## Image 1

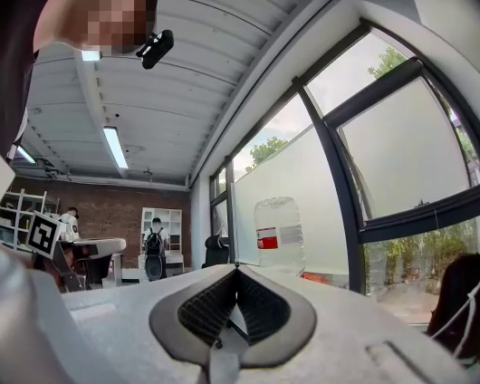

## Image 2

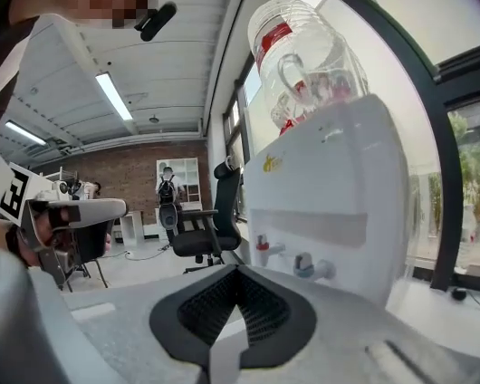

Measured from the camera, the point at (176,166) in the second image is 3.21 m away.
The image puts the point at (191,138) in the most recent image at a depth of 3.39 m.
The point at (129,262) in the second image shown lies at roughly 1.51 m from the camera.
